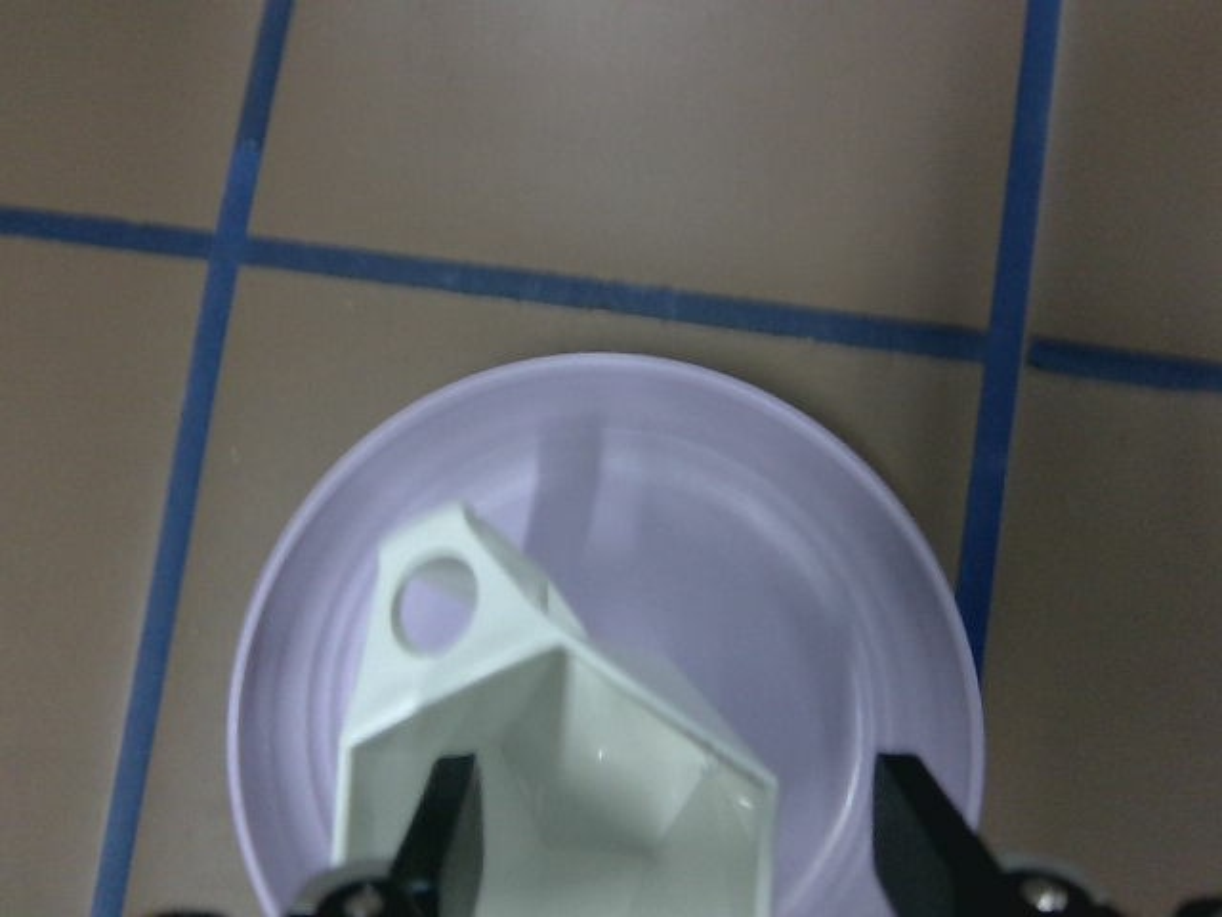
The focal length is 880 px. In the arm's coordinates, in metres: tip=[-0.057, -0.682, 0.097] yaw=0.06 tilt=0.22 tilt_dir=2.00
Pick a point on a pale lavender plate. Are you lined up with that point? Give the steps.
Pale lavender plate: pixel (804, 554)
Where the gripper would land: (685, 748)
Error right in the picture ≈ 0.033 m
Error up in the picture ≈ 0.039 m
Picture right, in the arm's axes = (cos(yaw), sin(yaw)) = (cos(0.06), sin(0.06)) = (0.998, 0.060)
Picture up, in the arm's axes = (-sin(yaw), cos(yaw)) = (-0.060, 0.998)
Move = error right · picture right + error up · picture up = 0.033 · (0.998, 0.060) + 0.039 · (-0.060, 0.998) = (0.031, 0.041) m
New position = tip + move = (-0.057, -0.682) + (0.031, 0.041) = (-0.026, -0.641) m
Distance to move = √(0.031² + 0.041²) = 0.051 m
Lined up (within 0.02 m)? 0.051 ≥ 0.02, so no
